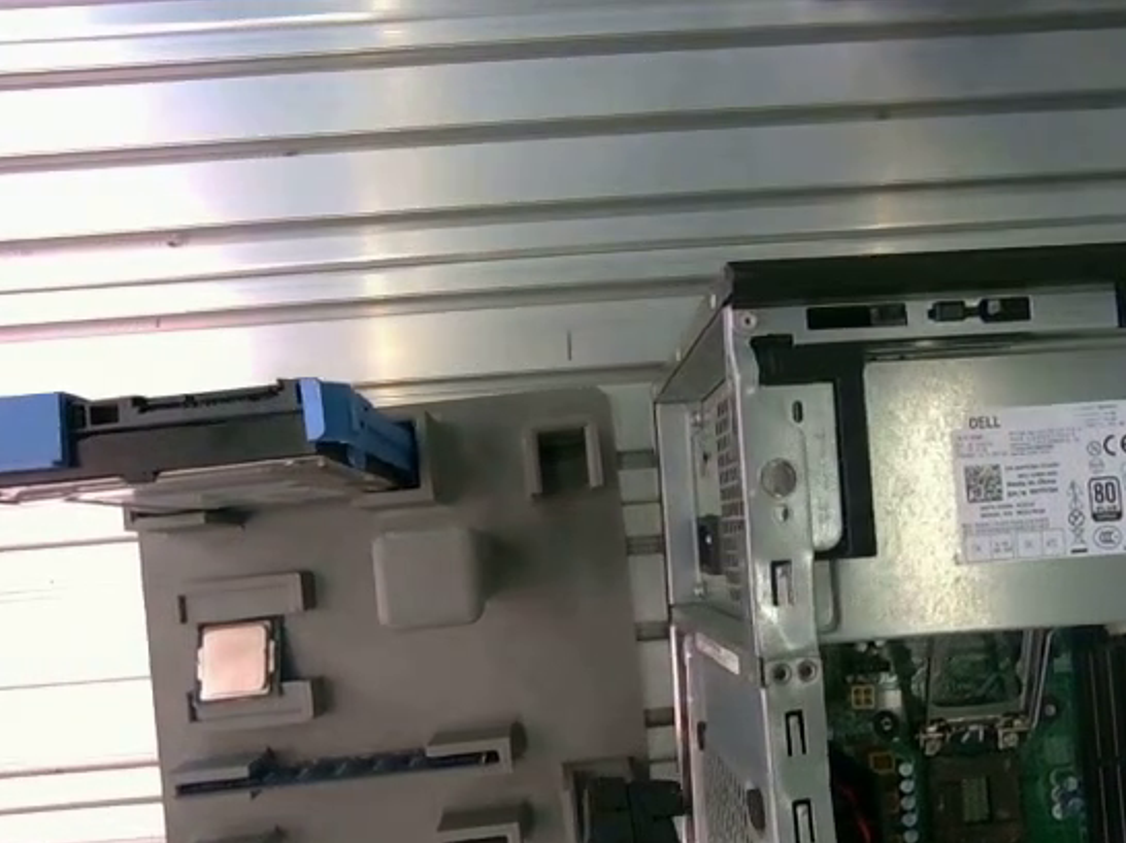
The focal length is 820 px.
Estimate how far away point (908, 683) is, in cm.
36.0
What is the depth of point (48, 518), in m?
0.37
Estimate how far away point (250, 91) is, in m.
0.38
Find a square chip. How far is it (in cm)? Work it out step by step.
Location: (974, 790)
Opposite edges: (930, 805), (1022, 798)
Size in pixels = √((1022 - 930)² + (805 - 798)²) = 92 px
Real size ≈ 4.2 cm
Depth = focal length × real size / size in pixels = 820 × 4.2 / 92 = 37.4 cm
